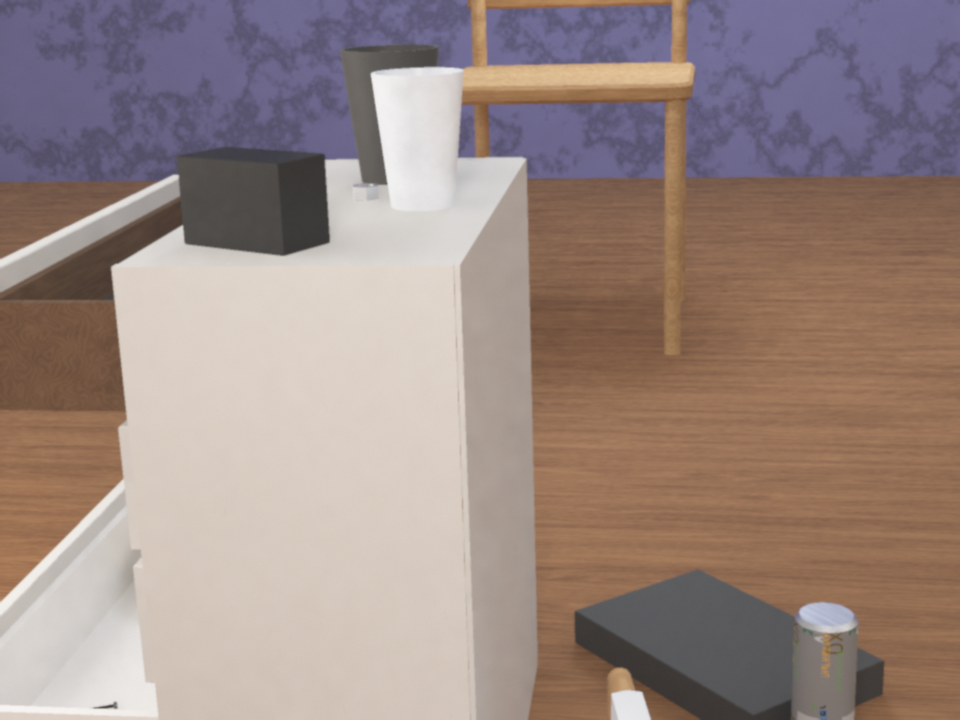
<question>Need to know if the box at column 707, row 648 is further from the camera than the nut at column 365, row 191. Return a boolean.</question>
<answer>true</answer>
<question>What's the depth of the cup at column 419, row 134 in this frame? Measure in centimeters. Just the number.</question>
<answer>104</answer>
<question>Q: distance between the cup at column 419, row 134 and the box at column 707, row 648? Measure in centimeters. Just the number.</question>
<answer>61</answer>
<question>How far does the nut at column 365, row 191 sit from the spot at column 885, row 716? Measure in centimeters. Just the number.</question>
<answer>68</answer>
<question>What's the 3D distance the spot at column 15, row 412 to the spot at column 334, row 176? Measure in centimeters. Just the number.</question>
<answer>124</answer>
